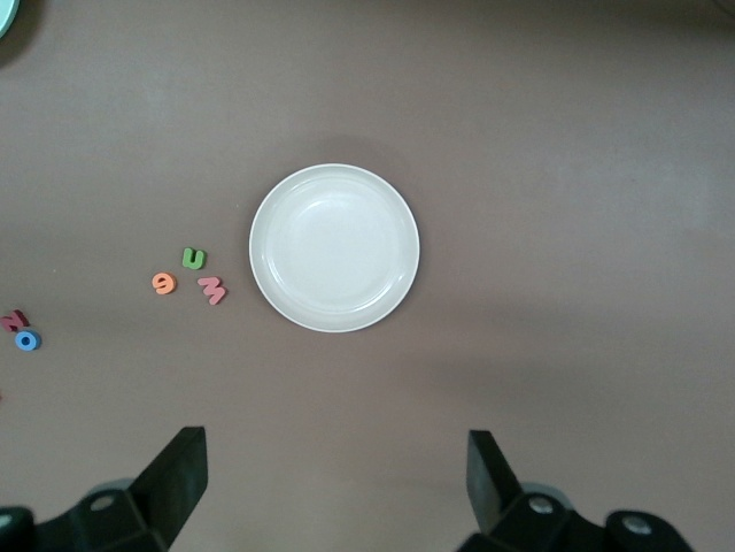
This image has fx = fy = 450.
will need to grip the plate at (335, 247), how wide is it Answer: Looks like 8 in.
Find the distance between the plate at (335, 247) and the camera. Answer: Close to 21 in.
